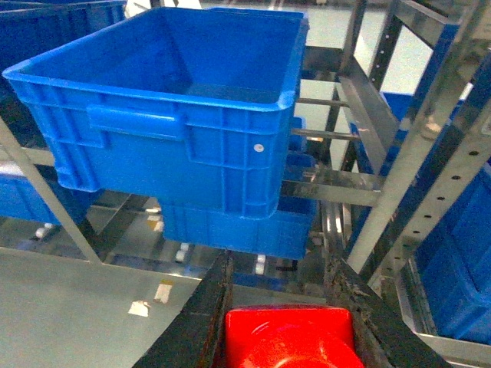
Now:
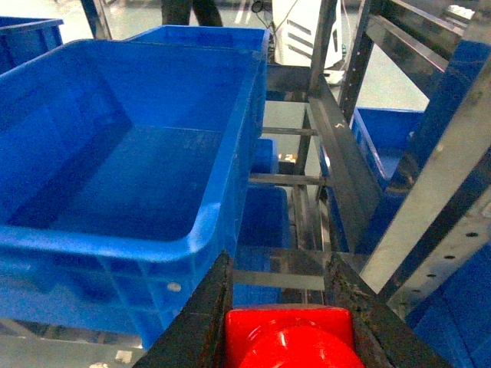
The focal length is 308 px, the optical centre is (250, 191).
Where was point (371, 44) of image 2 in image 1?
[399, 27]
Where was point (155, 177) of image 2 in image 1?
hidden
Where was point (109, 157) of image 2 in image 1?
hidden
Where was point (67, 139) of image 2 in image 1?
[146, 85]
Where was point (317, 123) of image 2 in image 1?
[346, 95]
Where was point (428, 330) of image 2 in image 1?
[435, 266]
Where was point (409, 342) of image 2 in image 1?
on the gripper
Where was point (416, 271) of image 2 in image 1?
[427, 197]
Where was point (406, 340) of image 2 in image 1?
on the gripper
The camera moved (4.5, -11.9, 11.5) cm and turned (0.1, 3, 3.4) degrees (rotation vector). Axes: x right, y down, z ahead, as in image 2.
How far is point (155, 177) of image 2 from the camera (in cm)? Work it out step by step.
Match in image 1: hidden, so can't triangulate
Estimated depth: about 51.3 cm
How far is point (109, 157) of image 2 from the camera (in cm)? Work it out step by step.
Match in image 1: hidden, so can't triangulate
Estimated depth: about 54.3 cm
